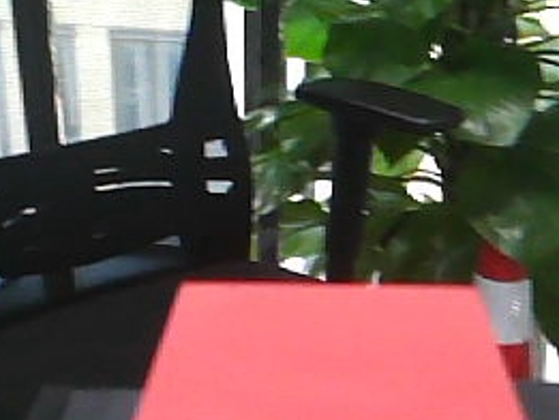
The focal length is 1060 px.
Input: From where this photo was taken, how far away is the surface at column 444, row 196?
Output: 1511 millimeters
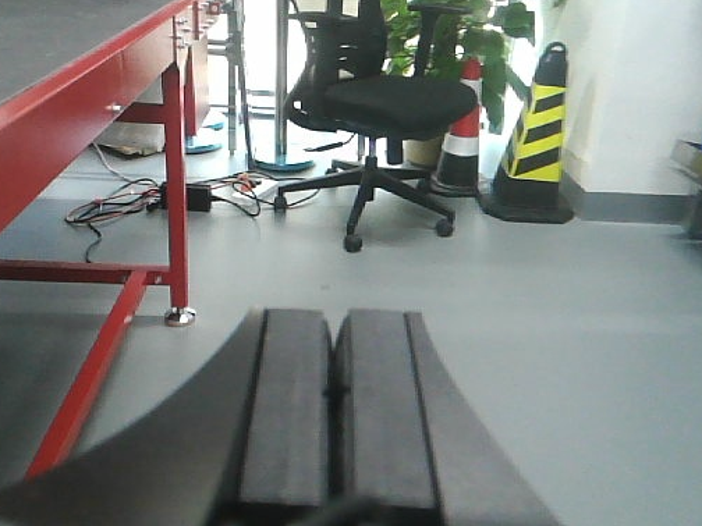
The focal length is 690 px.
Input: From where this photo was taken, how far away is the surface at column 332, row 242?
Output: 2258 millimeters
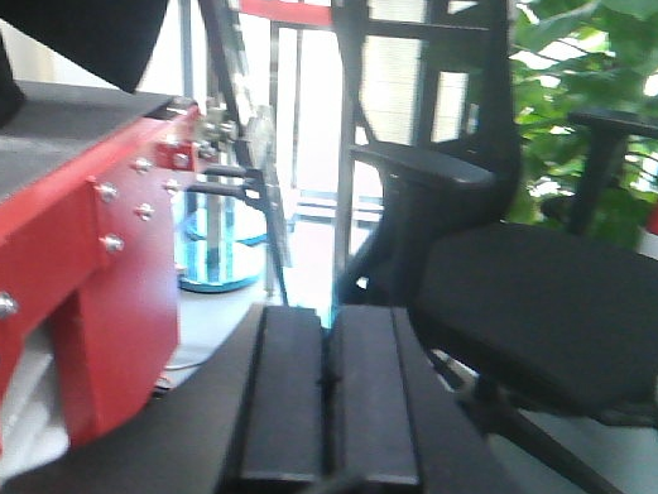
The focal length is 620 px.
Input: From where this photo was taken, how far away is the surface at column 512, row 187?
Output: 1280 millimeters
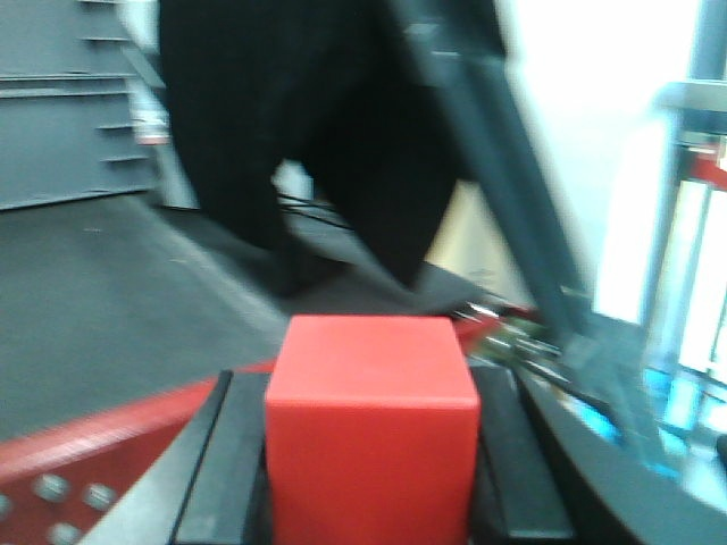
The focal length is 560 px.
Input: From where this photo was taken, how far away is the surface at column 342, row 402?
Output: 81 millimeters
